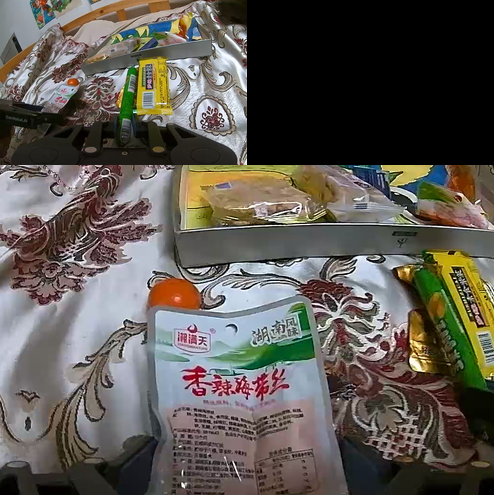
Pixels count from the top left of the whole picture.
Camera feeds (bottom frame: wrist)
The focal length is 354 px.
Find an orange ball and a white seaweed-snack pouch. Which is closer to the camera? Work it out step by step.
Orange ball: at (172, 293), depth ≈ 21.6 cm
White seaweed-snack pouch: at (240, 408), depth ≈ 16.5 cm
Compare the depths: 16.5 < 21.6
Closer: white seaweed-snack pouch
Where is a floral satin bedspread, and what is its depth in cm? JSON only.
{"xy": [7, 274], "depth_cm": 19.8}
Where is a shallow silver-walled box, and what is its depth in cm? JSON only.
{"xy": [341, 243], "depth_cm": 26.4}
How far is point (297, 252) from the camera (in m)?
0.269
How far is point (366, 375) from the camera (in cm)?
21.4
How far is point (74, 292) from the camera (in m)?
0.227
